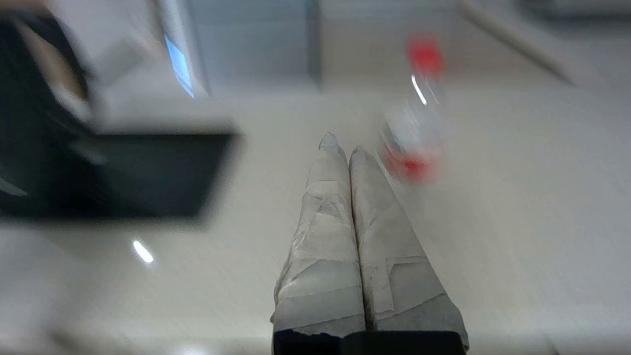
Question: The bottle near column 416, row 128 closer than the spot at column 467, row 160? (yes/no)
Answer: yes

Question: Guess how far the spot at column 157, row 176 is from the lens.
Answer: Seen from the camera, the spot at column 157, row 176 lies at a depth of 19.5 inches.

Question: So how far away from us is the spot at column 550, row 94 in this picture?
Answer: Relative to the camera, the spot at column 550, row 94 sits at a depth of 28.2 inches.

